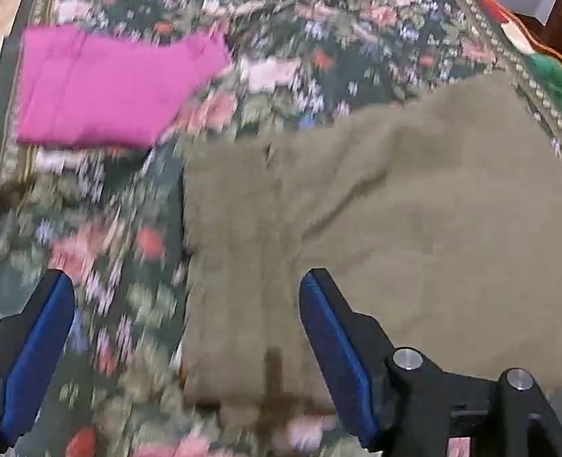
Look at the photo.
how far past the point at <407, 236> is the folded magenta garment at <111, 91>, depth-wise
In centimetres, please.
About 16.1 centimetres.
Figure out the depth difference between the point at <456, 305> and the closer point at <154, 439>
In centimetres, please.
Just about 2.9 centimetres.
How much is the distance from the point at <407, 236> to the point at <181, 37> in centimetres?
About 43.7 centimetres.
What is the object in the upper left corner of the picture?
A piece of bright pink fabric
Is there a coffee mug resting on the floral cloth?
No, there is no coffee mug on the floral cloth.
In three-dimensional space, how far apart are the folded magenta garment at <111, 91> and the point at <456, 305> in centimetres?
Estimated: 37.5 centimetres.
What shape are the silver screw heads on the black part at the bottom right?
Round
